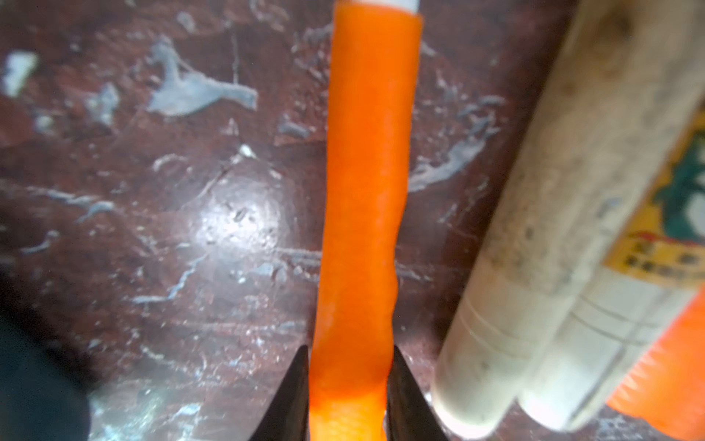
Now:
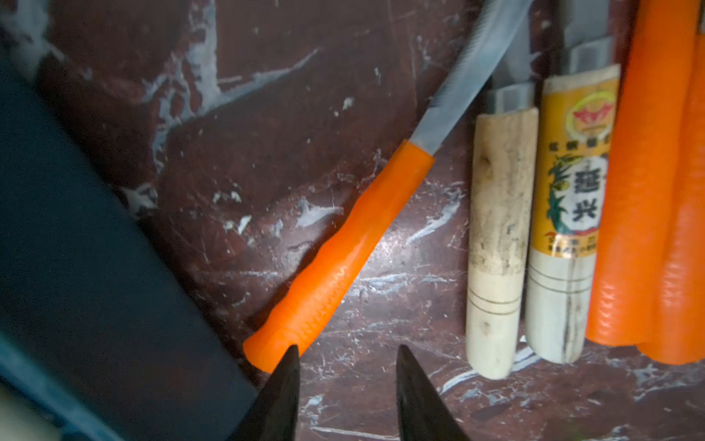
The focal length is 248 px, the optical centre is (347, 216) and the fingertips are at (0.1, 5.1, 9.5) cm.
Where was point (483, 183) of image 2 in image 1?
[584, 92]
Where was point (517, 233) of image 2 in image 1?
[615, 220]
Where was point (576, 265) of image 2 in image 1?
[667, 301]
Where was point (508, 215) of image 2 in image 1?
[617, 176]
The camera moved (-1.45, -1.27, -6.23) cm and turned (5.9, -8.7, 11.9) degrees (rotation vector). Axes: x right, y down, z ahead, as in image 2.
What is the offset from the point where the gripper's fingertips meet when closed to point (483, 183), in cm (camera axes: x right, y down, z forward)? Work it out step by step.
Same point in image 1: (584, 92)
Lens distortion: small
With the camera's turn undone = (584, 92) rotated by (-5.9, 8.7, -11.9) degrees = (616, 51)
Shift in x = 616 - 483 = 133 px
Pixels from centre = 616 - 347 = 269 px
Depth = (focal length * move right - pixels from centre * move ahead) / shift = (248 * (-1.45) - 269 * (-6.23)) / 133 = (-359.6 - (-1675.87)) / 133 = 1316.27 / 133 = 9.9 cm
Right of the camera = (x - centre x) * depth / focal length = (483 - 347) * 9.9 / 248 = 5.4 cm
Down from the camera = (y - centre y) * depth / focal length = (183 - 216) * 9.9 / 248 = -1.3 cm
Offset = (right, down, depth) - fingertips = (5.4, -1.3, 9.9) - (0.1, 5.1, 9.5) = (5.3, -6.4, 0.4) cm
Would closing now pinch that exact spot? no
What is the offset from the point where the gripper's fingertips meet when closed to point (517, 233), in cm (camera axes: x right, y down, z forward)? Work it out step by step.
Same point in image 1: (615, 220)
Lens distortion: small
With the camera's turn undone = (615, 220) rotated by (-5.9, 8.7, -11.9) degrees = (708, 178)
Shift in x = 708 - 517 = 191 px
Pixels from centre = 708 - 347 = 361 px
Depth = (focal length * move right - pixels from centre * move ahead) / shift = (248 * (-1.45) - 361 * (-6.23)) / 191 = (-359.6 - (-2249.03)) / 191 = 1889.43 / 191 = 9.9 cm
Right of the camera = (x - centre x) * depth / focal length = (517 - 347) * 9.9 / 248 = 6.8 cm
Down from the camera = (y - centre y) * depth / focal length = (233 - 216) * 9.9 / 248 = 0.7 cm
Offset = (right, down, depth) - fingertips = (6.8, 0.7, 9.9) - (0.1, 5.1, 9.5) = (6.7, -4.4, 0.4) cm
Would closing now pinch that exact spot? no
